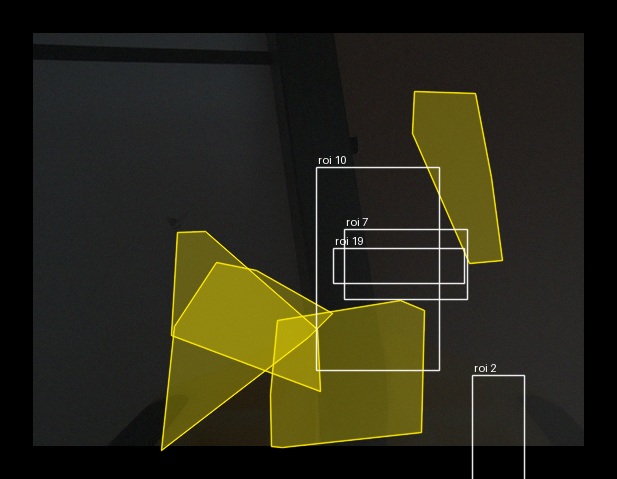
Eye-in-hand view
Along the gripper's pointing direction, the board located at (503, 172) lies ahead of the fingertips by 4.8 centimeters.
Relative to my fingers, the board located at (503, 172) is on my right.
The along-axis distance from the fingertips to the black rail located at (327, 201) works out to 1.6 centimeters.
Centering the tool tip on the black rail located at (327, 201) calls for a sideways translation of 0.6 centimeters left.
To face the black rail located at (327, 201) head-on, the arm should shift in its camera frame up.
